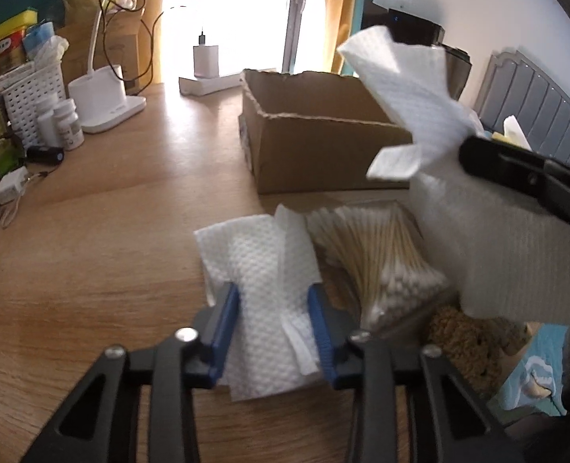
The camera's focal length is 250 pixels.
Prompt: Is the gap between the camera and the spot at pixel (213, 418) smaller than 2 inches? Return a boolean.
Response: False

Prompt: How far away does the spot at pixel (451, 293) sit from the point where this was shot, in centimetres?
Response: Roughly 11.9 centimetres.

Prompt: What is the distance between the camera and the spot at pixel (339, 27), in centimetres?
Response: It's 75.1 centimetres away.

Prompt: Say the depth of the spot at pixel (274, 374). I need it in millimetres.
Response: I'd estimate 94 millimetres.

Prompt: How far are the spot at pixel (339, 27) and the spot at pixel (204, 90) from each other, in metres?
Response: About 0.867 metres.

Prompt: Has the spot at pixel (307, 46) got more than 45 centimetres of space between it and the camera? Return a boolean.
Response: True

